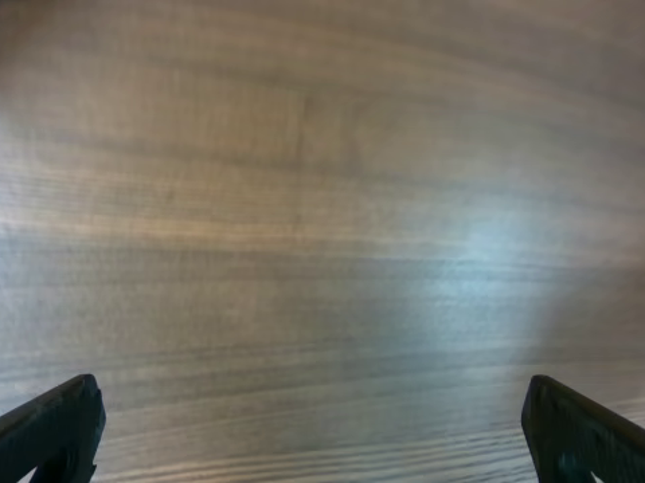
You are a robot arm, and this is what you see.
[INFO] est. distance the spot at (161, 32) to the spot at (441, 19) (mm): 202
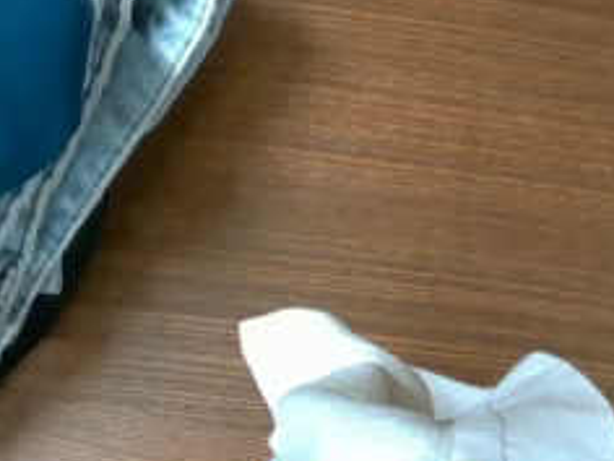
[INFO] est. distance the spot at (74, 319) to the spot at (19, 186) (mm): 89
